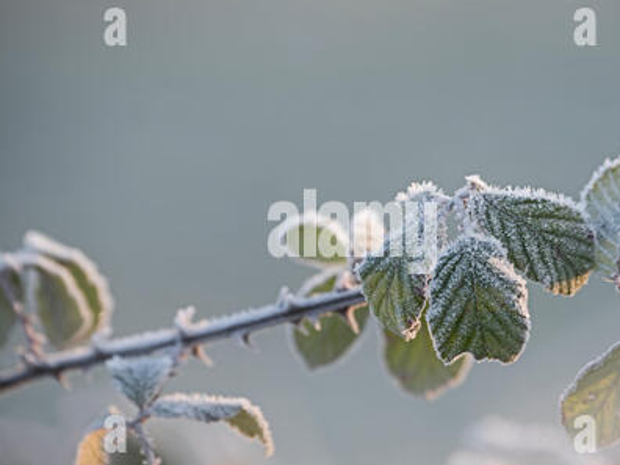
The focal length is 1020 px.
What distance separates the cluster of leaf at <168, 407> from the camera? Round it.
33 centimeters
